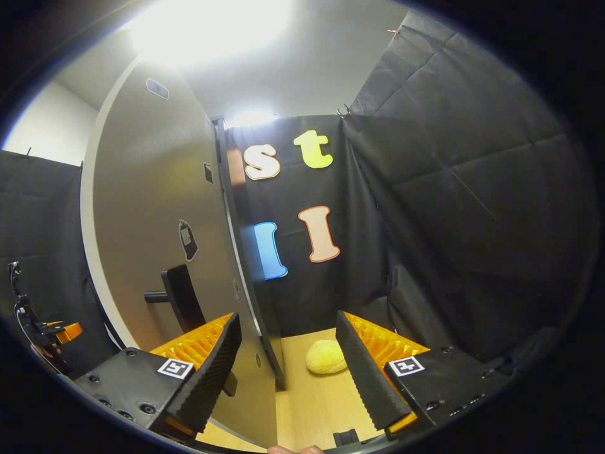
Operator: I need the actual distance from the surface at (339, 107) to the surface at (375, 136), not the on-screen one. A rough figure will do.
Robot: 56 cm
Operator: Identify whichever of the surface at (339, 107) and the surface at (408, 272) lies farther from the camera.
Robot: the surface at (339, 107)
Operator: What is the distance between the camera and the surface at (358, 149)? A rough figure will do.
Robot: 102 cm
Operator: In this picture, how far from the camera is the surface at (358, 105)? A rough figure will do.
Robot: 88 cm
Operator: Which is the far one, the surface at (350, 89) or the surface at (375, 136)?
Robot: the surface at (350, 89)
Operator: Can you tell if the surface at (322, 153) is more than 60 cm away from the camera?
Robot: yes
